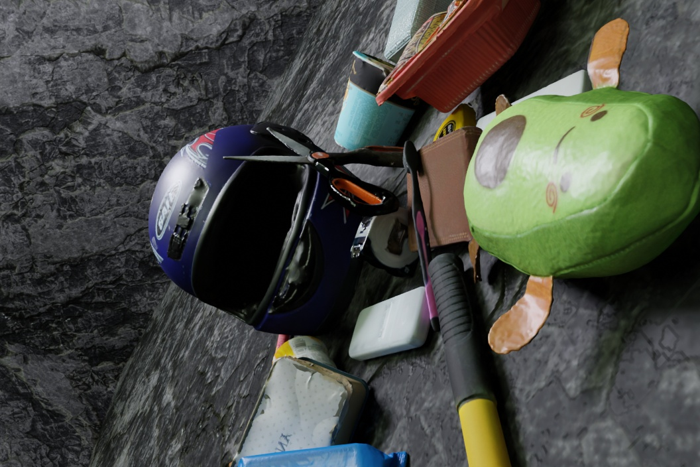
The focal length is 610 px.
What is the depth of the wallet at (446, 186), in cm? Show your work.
Opposite edges: (452, 132), (441, 246)
Real size ≈ 10.6 cm
Size in pixels = √((452 - 441)² + (246 - 132)²) = 115 px
Distance from the camera = focal length · real size / size in pixels = 610 · 10.6 / 115 = 56.2 cm
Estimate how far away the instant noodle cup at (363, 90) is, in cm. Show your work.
Opposite edges: (368, 54), (347, 150)
Real size ≈ 13.1 cm
Size in pixels = √((368 - 347)² + (150 - 54)²) = 98 px
Distance from the camera = focal length · real size / size in pixels = 610 · 13.1 / 98 = 81.5 cm
